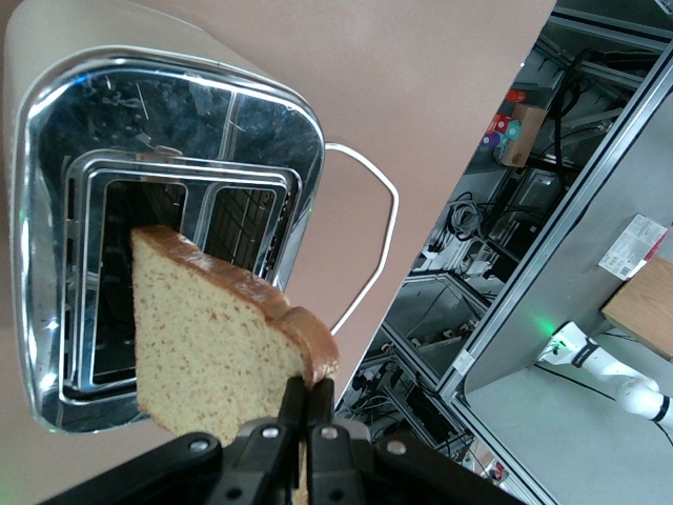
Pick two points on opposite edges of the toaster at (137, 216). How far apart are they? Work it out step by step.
Physical size: about 15.4 cm
Endpoints: (11, 216), (308, 216)
Size in the image = 308 - 11 = 297 px
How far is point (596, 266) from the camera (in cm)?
153.7
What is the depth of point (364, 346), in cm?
80.6
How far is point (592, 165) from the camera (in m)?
1.09
